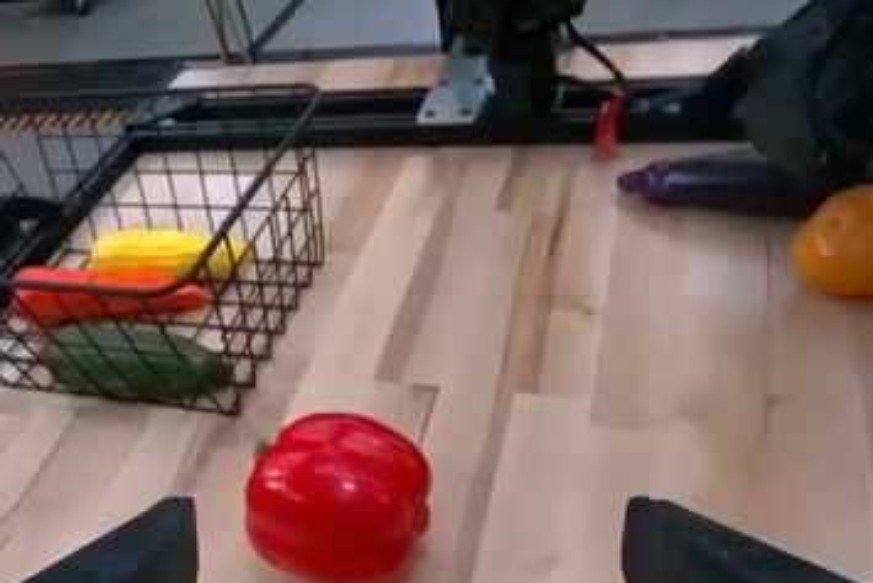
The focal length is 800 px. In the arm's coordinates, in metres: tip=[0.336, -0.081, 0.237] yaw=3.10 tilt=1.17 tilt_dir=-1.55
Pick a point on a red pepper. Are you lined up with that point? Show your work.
Red pepper: pixel (343, 478)
Going straight down, the gripper lands: below the picture
Error right in the picture ≈ -0.036 m
Error up in the picture ≈ 0.167 m
Picture right, in the arm's axes = (cos(yaw), sin(yaw)) = (cos(3.10), sin(3.10)) = (-0.999, 0.042)
Picture up, in the arm's axes = (-sin(yaw), cos(yaw)) = (-0.042, -0.999)
Move = error right × picture right + error up × picture up = -0.036 × (-0.999, 0.042) + 0.167 × (-0.042, -0.999) = (0.029, -0.168) m
Target = tip + move = (0.336, -0.081) + (0.029, -0.168) = (0.365, -0.249) m
Distance to move = √(0.029² + (-0.168)²) = 0.170 m
Lined up (within 0.02 m)? 0.170 ≥ 0.02, so no
